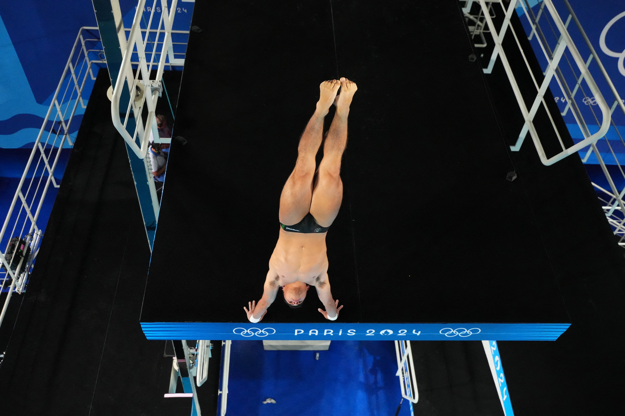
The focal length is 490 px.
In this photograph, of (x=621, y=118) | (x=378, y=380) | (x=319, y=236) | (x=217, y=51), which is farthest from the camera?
(x=621, y=118)

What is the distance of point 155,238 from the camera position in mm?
3238

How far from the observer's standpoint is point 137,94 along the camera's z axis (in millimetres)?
3418

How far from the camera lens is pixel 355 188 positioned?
362cm

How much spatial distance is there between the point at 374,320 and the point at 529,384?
4.28 feet

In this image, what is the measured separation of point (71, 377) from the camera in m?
3.74

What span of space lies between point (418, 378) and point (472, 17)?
421cm

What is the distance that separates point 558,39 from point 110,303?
4373mm

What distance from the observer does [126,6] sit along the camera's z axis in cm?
580

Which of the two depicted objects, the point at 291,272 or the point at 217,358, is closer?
the point at 291,272

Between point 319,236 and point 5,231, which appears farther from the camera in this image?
point 5,231

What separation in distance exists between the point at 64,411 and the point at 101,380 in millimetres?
310

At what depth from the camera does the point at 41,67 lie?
6.23m

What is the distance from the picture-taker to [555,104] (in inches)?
187

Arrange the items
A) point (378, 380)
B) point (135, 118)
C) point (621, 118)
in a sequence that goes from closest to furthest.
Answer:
point (135, 118) → point (378, 380) → point (621, 118)

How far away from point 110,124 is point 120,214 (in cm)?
131

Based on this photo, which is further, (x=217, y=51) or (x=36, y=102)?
(x=36, y=102)

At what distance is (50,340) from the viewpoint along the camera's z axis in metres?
3.87

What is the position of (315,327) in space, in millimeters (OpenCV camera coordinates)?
(21, 740, 3012)

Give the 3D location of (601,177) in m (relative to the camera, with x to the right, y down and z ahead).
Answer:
(4.71, -0.50, 7.95)

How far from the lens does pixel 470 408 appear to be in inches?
188

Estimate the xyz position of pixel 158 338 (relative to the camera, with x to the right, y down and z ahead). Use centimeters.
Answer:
(-95, 80, 300)

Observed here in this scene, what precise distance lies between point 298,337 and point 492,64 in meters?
3.69
